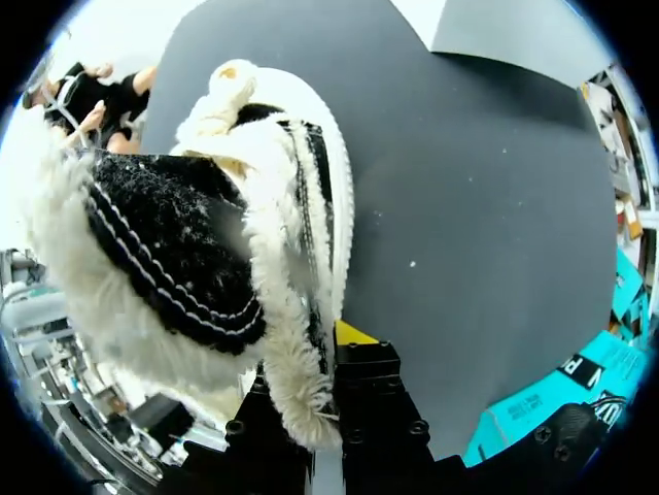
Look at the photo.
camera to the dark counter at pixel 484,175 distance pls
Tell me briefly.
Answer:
The dark counter at pixel 484,175 has a depth from the camera of 13.7 centimetres.
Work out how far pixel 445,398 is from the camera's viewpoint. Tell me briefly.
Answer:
Pixel 445,398 is at a depth of 15.6 centimetres.
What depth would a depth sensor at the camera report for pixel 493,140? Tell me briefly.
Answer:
Seen from the camera, pixel 493,140 lies at a depth of 13.2 centimetres.
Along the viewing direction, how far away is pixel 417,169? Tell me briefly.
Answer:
Pixel 417,169 has a depth from the camera of 14.7 centimetres.
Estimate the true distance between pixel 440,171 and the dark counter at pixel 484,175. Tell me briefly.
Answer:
Pixel 440,171 and the dark counter at pixel 484,175 sit about 4.2 centimetres from each other.
